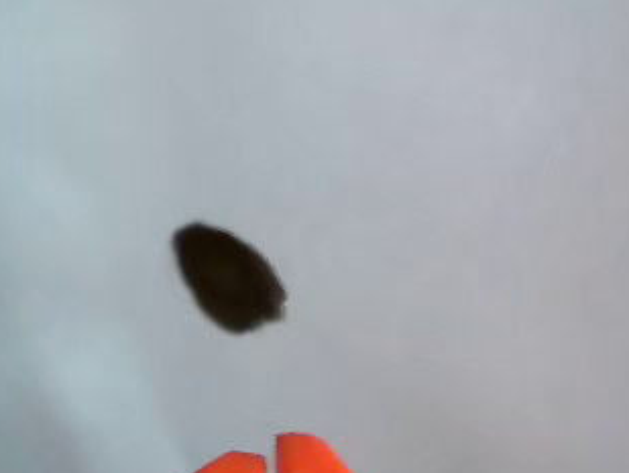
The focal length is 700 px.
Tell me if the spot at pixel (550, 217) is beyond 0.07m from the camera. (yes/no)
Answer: yes
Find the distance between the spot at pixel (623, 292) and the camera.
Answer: 10.7cm
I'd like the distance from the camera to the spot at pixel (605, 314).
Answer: 11.0cm
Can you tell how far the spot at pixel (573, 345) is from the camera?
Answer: 11.4cm
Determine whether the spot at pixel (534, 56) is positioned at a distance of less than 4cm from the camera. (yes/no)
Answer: no
